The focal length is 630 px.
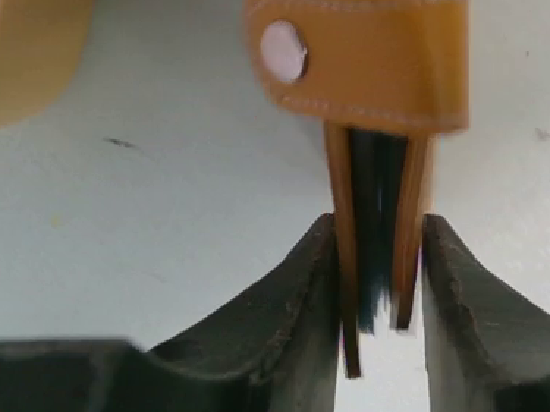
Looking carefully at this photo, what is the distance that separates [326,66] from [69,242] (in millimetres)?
171

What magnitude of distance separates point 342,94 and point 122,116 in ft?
0.434

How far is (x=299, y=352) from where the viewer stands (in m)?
0.086

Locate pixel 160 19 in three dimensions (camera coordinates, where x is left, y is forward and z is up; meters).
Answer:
(0.034, 0.195, 0.056)

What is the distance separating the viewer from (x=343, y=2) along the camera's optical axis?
8.6 cm

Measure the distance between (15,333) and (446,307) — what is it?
0.218 metres

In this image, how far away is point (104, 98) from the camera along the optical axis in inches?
8.39

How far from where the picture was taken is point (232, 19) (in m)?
0.185

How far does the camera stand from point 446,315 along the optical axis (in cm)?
9.5

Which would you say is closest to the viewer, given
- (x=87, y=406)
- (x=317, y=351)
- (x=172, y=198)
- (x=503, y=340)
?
(x=87, y=406)

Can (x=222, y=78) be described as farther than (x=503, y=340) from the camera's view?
Yes

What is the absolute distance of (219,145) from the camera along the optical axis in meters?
0.203

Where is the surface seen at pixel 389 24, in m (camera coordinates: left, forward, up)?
(-0.016, 0.083, 0.025)

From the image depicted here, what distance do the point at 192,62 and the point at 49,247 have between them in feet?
0.311

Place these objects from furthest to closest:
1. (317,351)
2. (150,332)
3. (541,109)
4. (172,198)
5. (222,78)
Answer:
(150,332), (172,198), (222,78), (541,109), (317,351)

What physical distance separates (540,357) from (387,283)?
0.065m

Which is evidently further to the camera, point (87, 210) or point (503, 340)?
point (87, 210)

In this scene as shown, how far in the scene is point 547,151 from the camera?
0.163 m

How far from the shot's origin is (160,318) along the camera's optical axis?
0.239 metres

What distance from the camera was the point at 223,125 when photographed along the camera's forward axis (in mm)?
200

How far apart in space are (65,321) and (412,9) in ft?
0.696

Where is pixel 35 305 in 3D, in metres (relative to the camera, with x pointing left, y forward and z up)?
(0.088, 0.261, -0.037)

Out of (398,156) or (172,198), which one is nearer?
(398,156)
